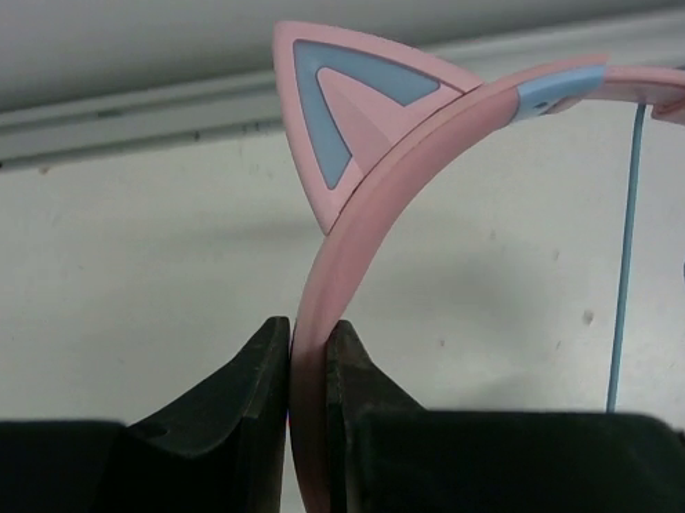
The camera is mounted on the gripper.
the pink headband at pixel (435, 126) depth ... 5.3 inches.
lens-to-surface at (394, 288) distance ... 14.7 inches.
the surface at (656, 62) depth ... 16.0 inches.
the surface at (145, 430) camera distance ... 2.8 inches.
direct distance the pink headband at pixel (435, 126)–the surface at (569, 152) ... 11.3 inches.
